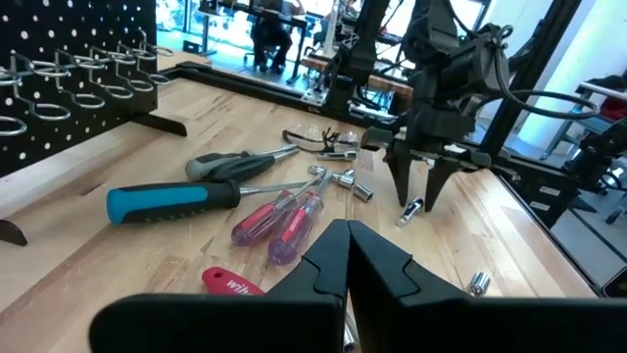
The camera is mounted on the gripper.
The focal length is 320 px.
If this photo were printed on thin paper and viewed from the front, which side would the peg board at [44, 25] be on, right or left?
Left.
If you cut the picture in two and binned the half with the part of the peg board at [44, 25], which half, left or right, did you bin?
Left.
